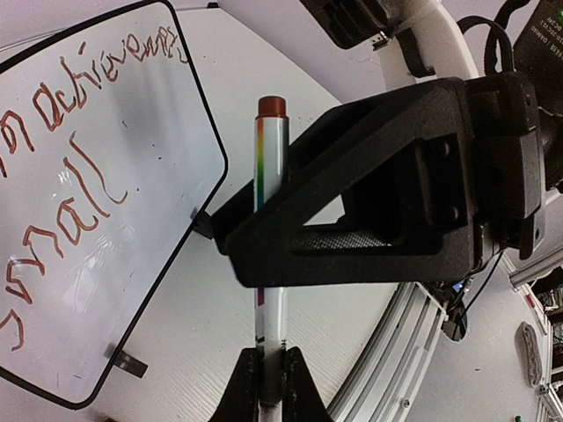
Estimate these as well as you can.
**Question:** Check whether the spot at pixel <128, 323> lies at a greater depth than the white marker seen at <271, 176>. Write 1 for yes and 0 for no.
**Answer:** 1

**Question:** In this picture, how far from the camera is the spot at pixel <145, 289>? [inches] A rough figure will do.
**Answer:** 9 inches

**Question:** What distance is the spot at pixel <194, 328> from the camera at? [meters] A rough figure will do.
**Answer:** 0.26 meters

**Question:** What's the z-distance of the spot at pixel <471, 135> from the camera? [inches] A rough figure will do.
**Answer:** 3 inches

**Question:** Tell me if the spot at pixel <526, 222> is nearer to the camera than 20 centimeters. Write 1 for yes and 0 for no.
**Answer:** 1

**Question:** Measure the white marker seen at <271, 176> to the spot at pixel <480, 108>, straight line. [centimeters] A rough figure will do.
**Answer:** 8 centimeters

